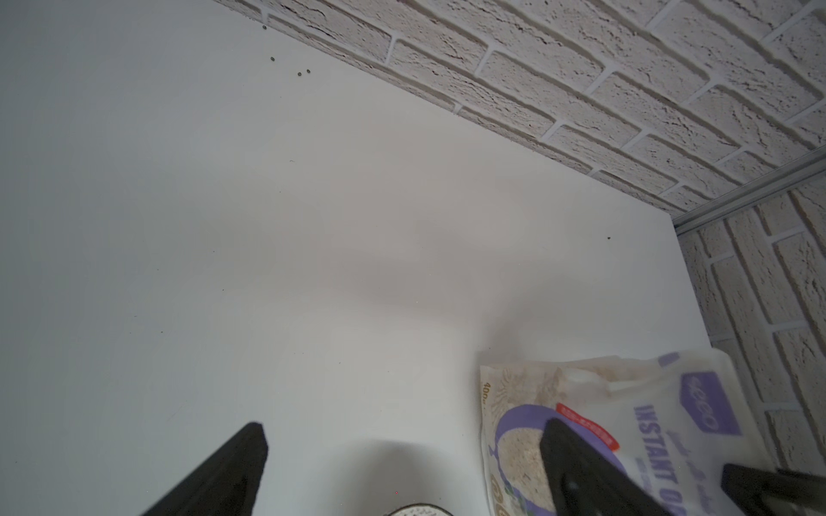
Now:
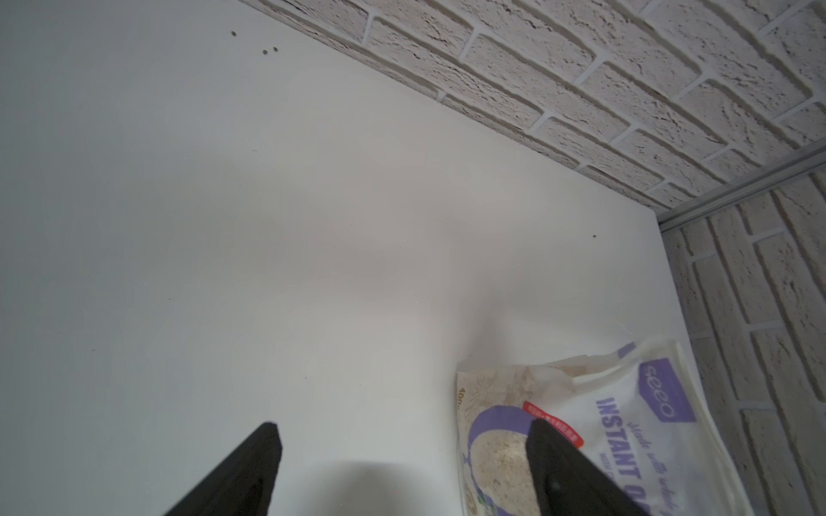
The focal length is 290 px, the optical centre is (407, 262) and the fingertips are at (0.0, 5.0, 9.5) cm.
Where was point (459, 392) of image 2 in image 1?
[483, 386]
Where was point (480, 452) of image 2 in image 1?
[509, 447]
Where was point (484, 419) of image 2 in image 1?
[513, 416]
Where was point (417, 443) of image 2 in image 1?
[441, 428]
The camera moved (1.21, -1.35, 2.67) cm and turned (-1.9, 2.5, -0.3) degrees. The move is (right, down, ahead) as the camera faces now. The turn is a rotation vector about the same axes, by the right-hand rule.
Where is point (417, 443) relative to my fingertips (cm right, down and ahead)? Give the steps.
Same point in image 1: (441, 428)
Lens distortion: small
Corrected for the turn = (441, 428) rotated by (1.9, -2.5, 0.3) degrees = (427, 415)
Shift in y = 415 - 443 = -28 px
Pixels from centre = 415 - 262 = 153 px
Depth = (focal length × move down - pixels from centre × move ahead) / shift = (290 × (-1.35) - 153 × 2.67) / (-28) = (-391.5 - 408.51) / (-28) = -800.01 / (-28) = 28.6 cm
Right of the camera ≈ 0.9 cm
Down from the camera ≈ 16.6 cm
Offset = (right, down, depth) - fingertips = (0.9, 16.6, 28.6) - (0.0, 5.0, 9.5) = (0.9, 11.6, 19.1) cm
Would closing now pinch that exact spot? no
